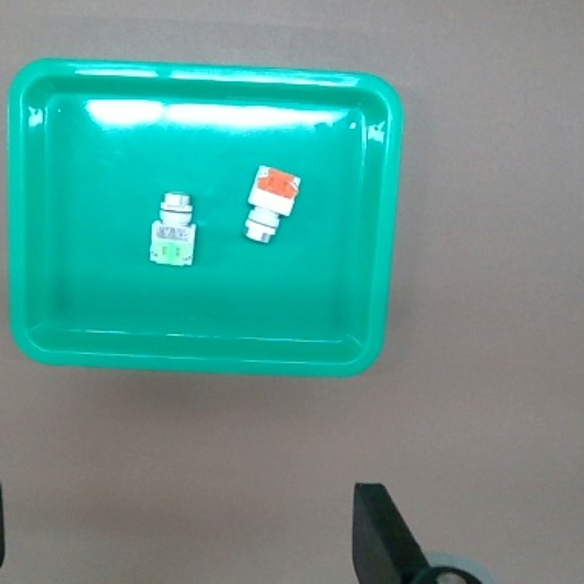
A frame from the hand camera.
the green tray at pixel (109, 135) in-plane gripper correction ... Left: 8.6 cm / up: 15.1 cm
lens-to-green tray distance ... 52.7 cm
